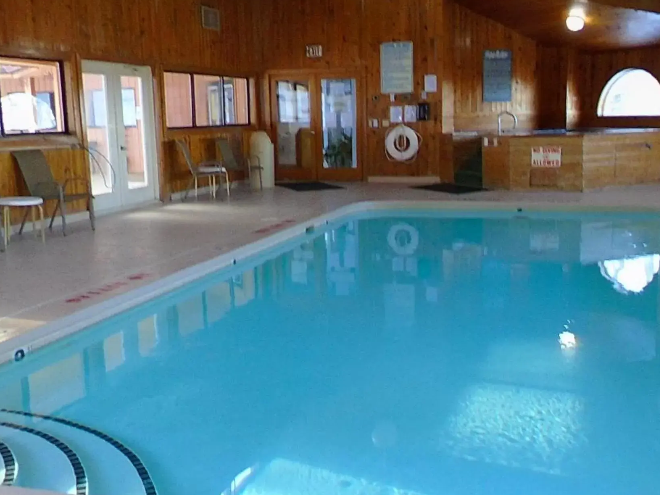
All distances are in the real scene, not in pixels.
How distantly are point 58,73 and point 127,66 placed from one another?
1275 mm

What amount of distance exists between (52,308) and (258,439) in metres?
1.96

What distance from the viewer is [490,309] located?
5.46m

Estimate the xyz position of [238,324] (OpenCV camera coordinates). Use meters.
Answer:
(-0.59, 0.50, 5.23)

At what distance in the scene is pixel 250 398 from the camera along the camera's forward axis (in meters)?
3.97

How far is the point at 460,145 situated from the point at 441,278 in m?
6.17

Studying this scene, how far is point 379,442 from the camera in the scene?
341 centimetres

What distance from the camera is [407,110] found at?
39.0 ft

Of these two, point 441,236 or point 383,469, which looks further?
point 441,236

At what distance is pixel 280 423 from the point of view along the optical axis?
12.0 ft

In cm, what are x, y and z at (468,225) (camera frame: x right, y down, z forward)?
(154, -24, 895)

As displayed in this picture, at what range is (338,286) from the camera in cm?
619

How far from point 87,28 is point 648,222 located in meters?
6.34

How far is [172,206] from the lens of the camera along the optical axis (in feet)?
32.8

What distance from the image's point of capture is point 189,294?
231 inches

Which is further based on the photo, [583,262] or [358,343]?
[583,262]

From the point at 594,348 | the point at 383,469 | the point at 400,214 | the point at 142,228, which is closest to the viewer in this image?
the point at 383,469

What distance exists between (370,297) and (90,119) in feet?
15.4

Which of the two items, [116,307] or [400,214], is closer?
[116,307]

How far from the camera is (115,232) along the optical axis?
790 cm

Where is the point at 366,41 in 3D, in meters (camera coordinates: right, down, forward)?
(0.54, -3.03, 11.88)

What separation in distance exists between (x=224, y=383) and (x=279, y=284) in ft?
7.10

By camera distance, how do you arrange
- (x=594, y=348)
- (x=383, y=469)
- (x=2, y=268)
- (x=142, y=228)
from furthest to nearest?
(x=142, y=228), (x=2, y=268), (x=594, y=348), (x=383, y=469)
